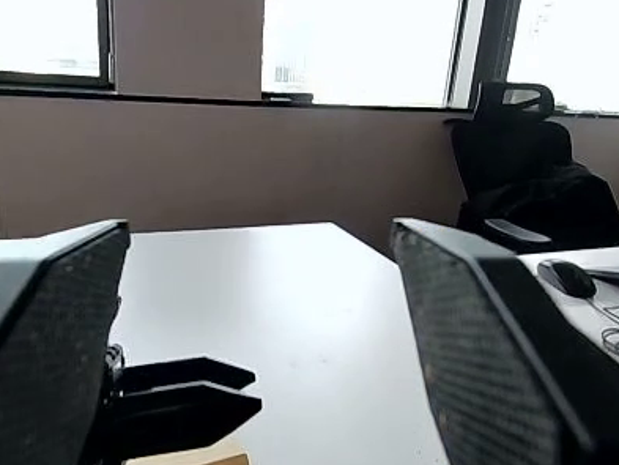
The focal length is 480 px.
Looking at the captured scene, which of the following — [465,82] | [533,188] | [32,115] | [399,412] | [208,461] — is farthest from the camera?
[465,82]

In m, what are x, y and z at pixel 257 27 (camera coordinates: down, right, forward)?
(-0.642, -0.164, 1.459)

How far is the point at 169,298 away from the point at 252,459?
305mm

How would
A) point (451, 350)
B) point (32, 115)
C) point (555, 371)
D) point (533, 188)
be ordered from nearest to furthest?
point (555, 371)
point (451, 350)
point (32, 115)
point (533, 188)

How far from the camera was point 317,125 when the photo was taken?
1.602 meters

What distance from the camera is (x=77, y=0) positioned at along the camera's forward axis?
1346 mm

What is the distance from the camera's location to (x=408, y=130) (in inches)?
68.35

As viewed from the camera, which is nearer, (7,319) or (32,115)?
(7,319)

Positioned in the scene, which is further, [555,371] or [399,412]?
[399,412]

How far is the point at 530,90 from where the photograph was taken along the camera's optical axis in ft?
5.994

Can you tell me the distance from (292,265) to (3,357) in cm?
74.6

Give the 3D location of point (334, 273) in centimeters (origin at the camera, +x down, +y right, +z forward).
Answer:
(6.7, 4.0, 79.2)

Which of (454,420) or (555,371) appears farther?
(454,420)

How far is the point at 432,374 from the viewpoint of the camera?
9.2 cm

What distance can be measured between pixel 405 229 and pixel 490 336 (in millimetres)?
36

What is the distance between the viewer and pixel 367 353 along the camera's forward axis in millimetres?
576

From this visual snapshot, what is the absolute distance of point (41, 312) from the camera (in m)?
0.070

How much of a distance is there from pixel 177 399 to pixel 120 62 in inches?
53.18

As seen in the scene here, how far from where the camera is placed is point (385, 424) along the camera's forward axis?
462mm

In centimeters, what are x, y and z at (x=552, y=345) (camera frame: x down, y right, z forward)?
(1.4, 3.1, 6.5)

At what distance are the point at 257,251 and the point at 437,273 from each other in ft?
2.544

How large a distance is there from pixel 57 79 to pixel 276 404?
4.249 feet

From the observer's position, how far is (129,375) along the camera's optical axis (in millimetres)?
255
